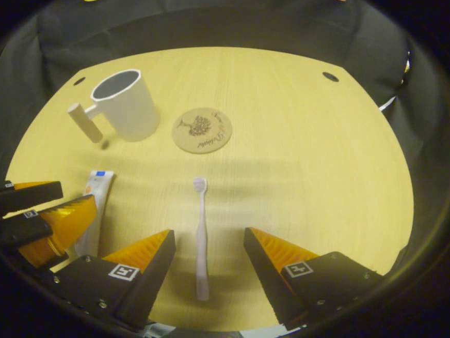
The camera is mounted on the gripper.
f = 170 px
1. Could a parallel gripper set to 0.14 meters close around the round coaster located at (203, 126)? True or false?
True.
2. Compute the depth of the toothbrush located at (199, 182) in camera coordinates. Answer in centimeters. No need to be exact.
About 18 centimeters.
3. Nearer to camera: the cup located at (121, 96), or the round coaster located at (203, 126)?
the cup
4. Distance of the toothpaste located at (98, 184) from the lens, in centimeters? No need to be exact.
It's 17 centimeters away.
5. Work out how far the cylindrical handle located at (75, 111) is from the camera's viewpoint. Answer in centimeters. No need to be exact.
Depth: 13 centimeters.
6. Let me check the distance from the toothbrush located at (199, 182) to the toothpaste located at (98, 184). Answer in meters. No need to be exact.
0.12 meters
